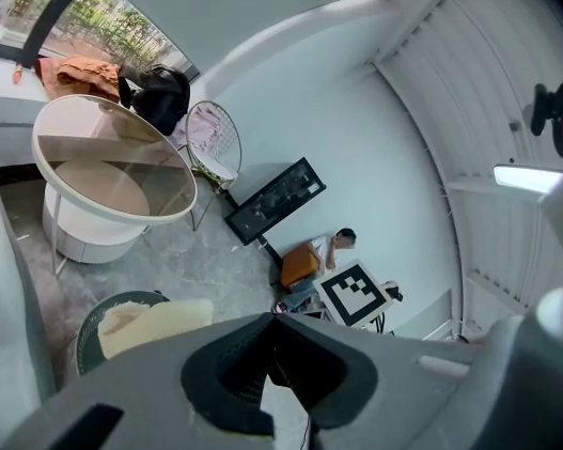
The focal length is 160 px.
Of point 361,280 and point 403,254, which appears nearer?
point 361,280

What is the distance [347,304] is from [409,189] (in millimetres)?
2613

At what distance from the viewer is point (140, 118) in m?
0.510

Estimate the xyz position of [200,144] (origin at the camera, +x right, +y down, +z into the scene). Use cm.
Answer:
(-48.4, -49.2, 86.2)

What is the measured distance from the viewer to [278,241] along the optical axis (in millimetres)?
2118

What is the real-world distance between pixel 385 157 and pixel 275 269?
2097mm

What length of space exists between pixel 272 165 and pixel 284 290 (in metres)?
1.488

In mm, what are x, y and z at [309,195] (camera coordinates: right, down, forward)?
(285, -308, 1643)

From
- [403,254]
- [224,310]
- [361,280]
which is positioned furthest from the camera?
[403,254]

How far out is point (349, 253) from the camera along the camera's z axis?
218.3 cm

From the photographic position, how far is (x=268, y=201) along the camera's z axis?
5.432 feet

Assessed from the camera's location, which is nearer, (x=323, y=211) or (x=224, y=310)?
(x=224, y=310)

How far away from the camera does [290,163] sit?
192.8 centimetres

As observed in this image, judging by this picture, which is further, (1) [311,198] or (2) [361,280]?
(1) [311,198]

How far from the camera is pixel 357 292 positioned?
0.492ft

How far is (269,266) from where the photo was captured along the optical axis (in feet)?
6.542

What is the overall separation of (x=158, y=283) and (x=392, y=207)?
2625 mm

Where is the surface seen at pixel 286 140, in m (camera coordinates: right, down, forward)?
(0.071, -1.029, 1.859)

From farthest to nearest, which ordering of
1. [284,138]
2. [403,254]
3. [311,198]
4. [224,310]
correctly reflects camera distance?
[403,254] → [284,138] → [311,198] → [224,310]

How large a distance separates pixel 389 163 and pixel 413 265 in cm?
171.0

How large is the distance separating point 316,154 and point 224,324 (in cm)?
209.5

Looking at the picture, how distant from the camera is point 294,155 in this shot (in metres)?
1.905

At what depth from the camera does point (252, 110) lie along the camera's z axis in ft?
5.548
